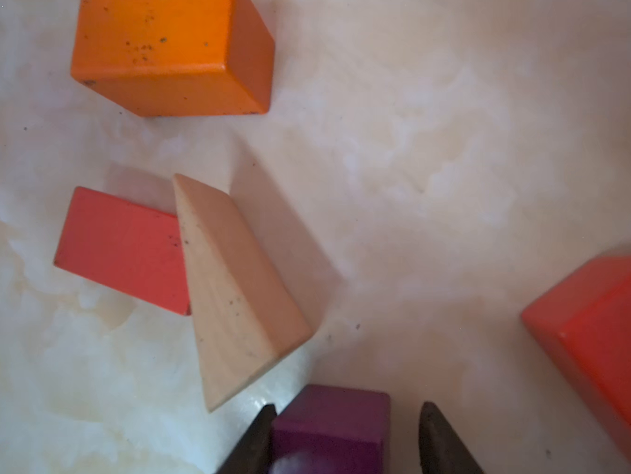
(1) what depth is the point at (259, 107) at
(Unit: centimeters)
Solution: 11.9 cm.
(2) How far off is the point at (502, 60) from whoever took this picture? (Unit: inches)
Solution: 4.0 in.
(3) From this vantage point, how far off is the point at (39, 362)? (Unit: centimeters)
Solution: 14.4 cm.
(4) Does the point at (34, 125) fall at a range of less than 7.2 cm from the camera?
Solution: No.
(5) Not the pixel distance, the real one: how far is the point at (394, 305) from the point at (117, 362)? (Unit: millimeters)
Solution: 112 mm.
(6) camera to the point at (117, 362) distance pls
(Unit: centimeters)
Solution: 13.3 cm.
